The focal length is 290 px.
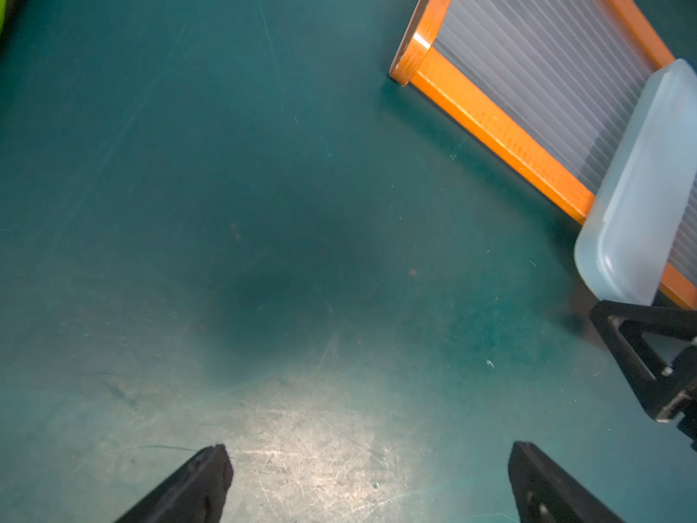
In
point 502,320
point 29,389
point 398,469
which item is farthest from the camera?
point 502,320

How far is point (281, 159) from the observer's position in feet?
0.547

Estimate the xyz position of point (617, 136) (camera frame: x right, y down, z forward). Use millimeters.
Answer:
(230, -100, 240)

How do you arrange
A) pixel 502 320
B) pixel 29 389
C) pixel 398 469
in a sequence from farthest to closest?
pixel 502 320
pixel 398 469
pixel 29 389

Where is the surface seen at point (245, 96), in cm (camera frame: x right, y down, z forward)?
(-5.3, -8.0, 16.4)

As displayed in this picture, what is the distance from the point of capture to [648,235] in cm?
20.0

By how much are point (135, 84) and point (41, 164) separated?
0.051 meters

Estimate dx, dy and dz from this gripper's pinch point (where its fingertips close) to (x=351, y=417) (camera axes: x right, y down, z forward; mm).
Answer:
(-5, 30, 77)

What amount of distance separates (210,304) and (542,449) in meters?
0.260

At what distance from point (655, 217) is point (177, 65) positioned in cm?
32.0

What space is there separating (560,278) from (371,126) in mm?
187

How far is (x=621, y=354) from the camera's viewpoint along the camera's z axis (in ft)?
0.575

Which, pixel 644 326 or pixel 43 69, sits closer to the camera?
pixel 43 69

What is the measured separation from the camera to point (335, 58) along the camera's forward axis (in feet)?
0.590

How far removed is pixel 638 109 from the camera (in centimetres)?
22.9

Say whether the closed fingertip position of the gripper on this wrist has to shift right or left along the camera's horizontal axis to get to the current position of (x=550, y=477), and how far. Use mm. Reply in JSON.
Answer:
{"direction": "right", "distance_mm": 44}

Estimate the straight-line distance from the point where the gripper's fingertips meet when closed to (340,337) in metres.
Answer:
0.080

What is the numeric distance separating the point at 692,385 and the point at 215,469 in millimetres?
237

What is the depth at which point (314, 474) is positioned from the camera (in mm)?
160

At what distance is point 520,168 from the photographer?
0.196 m

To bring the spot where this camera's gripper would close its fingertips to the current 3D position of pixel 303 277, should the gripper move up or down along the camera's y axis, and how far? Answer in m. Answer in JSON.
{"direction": "up", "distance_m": 0.047}

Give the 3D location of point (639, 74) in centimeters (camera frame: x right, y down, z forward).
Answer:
(25.7, -15.4, 25.0)

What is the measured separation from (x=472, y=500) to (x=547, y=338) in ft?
0.413

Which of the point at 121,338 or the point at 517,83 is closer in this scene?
the point at 121,338

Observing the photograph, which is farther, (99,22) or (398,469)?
(398,469)

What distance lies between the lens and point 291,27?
0.174m

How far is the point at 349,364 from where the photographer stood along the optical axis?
170mm
